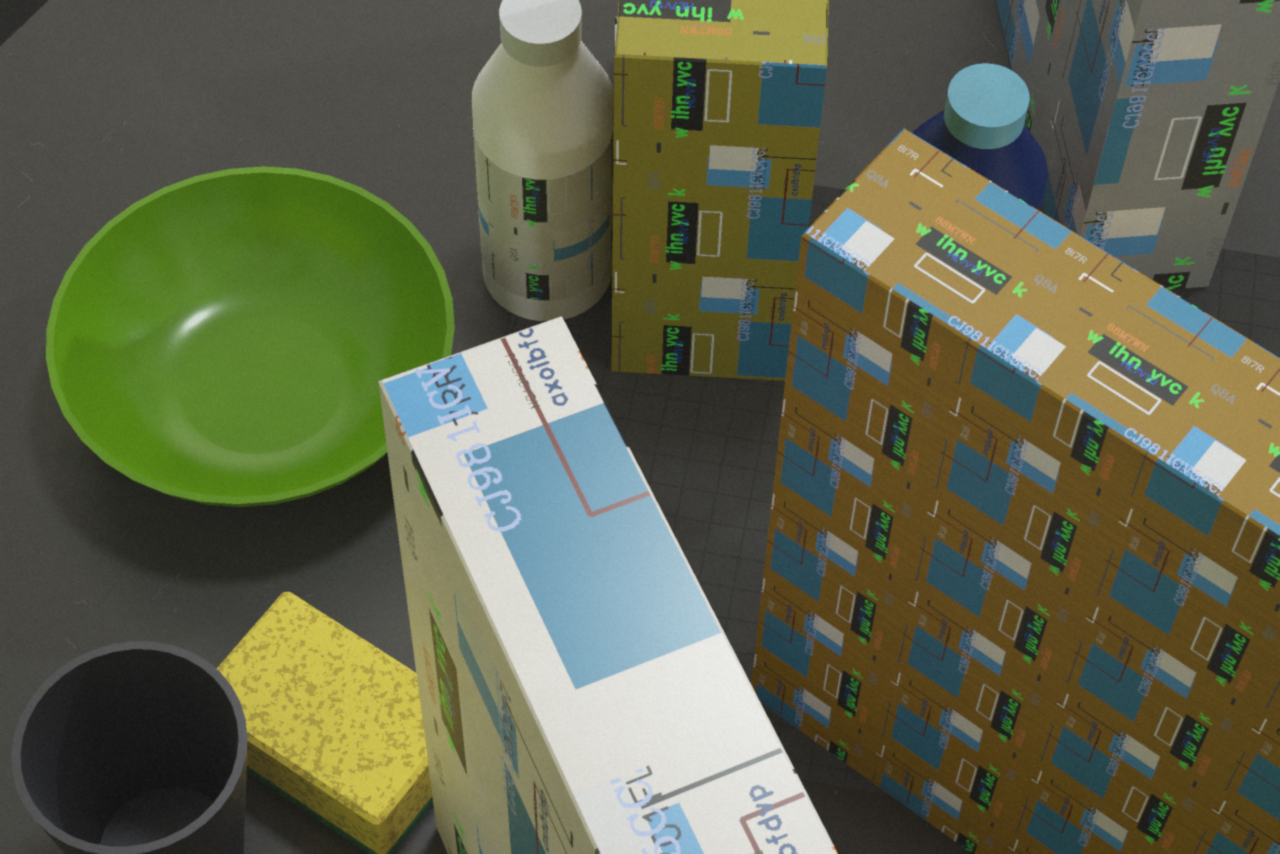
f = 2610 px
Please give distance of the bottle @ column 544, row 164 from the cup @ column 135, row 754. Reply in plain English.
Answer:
distance from the bottle @ column 544, row 164 to the cup @ column 135, row 754 is roughly 0.266 m
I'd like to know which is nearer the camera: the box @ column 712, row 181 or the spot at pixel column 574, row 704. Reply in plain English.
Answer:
In the comparison between the box @ column 712, row 181 and the spot at pixel column 574, row 704, the closer to the camera is the spot at pixel column 574, row 704.
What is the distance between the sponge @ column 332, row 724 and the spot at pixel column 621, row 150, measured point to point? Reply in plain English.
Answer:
The Euclidean distance from the sponge @ column 332, row 724 to the spot at pixel column 621, row 150 measures 0.231 m.
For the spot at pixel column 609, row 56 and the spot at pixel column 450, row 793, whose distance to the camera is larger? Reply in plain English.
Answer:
Between the spot at pixel column 609, row 56 and the spot at pixel column 450, row 793, the object deeper in the scene is the spot at pixel column 609, row 56.
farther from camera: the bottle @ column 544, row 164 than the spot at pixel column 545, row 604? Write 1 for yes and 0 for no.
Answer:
1
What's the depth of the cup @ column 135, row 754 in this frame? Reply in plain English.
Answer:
The cup @ column 135, row 754 appears at a camera distance of 0.940 m.
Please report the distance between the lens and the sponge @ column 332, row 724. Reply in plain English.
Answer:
The sponge @ column 332, row 724 appears at a camera distance of 0.940 m.
